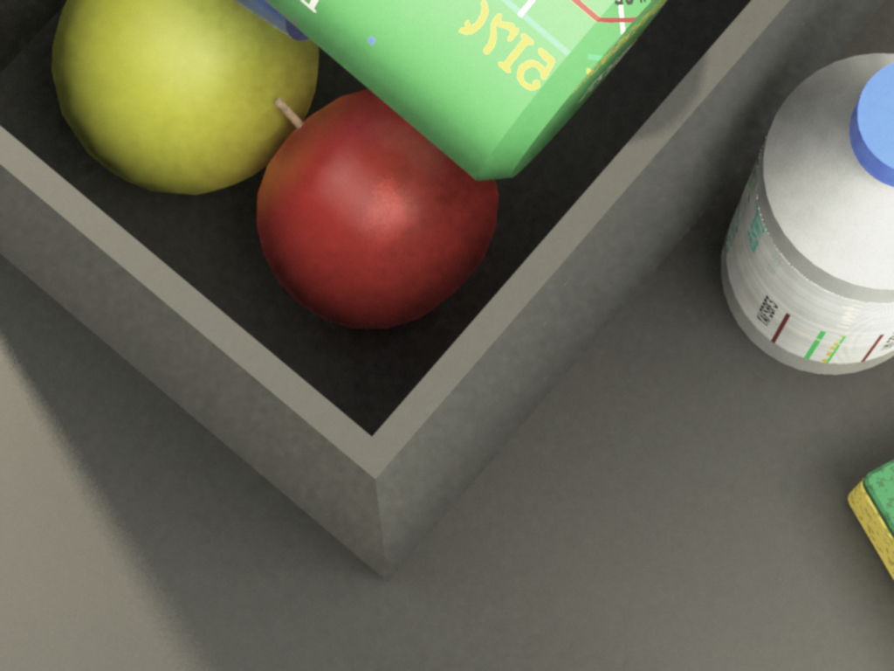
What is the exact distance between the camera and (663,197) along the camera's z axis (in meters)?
0.669

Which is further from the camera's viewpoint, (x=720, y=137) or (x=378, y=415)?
(x=378, y=415)

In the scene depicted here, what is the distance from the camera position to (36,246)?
0.689 meters

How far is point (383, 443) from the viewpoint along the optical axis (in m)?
0.587

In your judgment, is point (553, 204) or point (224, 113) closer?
point (224, 113)

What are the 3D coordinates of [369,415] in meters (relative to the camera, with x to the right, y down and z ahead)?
(-0.023, 0.024, 0.759)

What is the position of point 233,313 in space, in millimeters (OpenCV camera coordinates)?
(-64, -7, 766)

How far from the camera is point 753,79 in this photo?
2.158 ft

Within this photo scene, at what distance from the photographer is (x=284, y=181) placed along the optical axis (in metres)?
0.707

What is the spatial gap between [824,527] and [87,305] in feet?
0.742

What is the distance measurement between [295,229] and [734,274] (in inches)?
5.26

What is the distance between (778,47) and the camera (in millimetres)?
655

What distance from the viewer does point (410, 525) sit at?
70.2 centimetres

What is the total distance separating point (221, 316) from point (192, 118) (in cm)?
13.1

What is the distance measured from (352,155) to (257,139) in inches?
1.61

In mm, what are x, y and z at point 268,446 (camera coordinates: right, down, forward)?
(-48, 30, 683)

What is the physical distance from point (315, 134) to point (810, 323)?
0.488 feet

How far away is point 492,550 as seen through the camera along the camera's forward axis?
75.2 cm

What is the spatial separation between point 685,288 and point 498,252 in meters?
0.058

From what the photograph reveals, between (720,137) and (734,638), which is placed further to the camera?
(734,638)

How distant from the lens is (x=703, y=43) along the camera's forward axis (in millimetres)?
787
